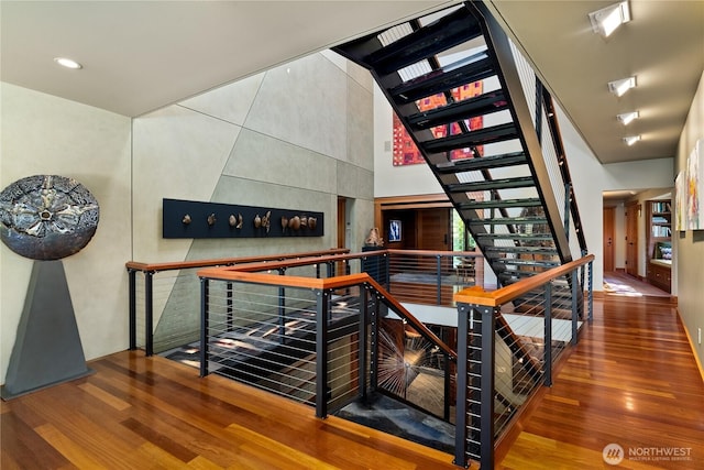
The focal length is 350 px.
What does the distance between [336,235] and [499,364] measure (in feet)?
12.0

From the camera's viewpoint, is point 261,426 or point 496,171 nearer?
point 261,426

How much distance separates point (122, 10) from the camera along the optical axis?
1.83 m

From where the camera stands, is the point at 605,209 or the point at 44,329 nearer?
the point at 44,329

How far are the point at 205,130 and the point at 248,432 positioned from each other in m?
3.68

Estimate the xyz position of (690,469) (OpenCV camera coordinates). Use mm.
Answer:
(1681, 1165, 1723)

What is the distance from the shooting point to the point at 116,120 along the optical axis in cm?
342

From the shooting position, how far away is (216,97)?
4570mm

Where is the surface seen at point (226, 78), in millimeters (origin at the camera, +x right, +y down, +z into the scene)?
(-999, -1239, 2748)

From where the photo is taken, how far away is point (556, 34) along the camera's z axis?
227cm

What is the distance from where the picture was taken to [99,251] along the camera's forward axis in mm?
3320

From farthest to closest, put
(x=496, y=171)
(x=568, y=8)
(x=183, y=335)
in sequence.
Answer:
(x=496, y=171) > (x=183, y=335) > (x=568, y=8)

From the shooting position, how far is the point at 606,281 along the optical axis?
8.09 m

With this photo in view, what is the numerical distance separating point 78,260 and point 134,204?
2.46 ft

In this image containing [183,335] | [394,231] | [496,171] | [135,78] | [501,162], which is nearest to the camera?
[135,78]

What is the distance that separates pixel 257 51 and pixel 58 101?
205 centimetres

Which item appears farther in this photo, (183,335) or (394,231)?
(394,231)

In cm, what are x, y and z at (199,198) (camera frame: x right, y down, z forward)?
(-193, -46, 438)

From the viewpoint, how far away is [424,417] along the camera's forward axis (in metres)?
2.37

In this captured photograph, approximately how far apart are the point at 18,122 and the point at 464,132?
3715 mm

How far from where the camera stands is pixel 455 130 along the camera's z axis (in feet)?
24.6

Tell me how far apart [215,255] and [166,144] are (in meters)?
1.49

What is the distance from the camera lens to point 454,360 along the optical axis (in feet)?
13.4
